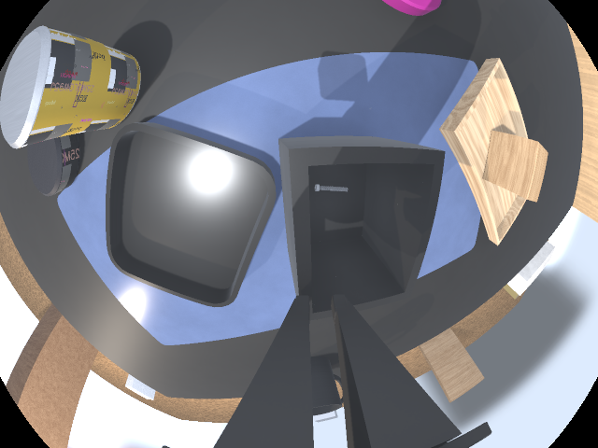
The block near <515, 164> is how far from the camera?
145 mm.
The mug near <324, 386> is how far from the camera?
263 mm.
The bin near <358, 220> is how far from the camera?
201 mm.
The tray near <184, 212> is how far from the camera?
171 mm.
